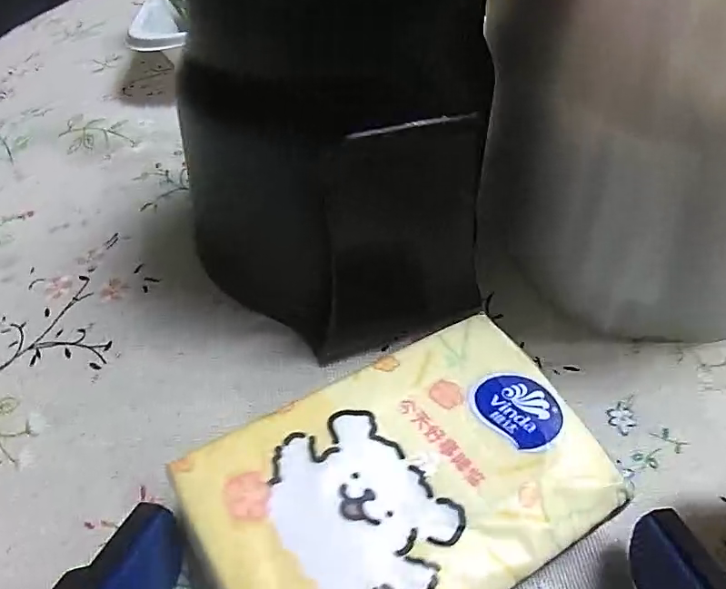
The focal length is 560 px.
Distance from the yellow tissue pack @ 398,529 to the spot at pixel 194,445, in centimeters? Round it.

6 centimeters

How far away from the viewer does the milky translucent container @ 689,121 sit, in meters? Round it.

0.09 meters

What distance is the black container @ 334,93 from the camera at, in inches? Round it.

4 inches

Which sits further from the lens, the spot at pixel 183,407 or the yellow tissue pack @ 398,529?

The spot at pixel 183,407

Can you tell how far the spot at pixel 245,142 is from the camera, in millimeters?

112 millimeters

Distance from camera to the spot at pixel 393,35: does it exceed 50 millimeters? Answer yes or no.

Yes

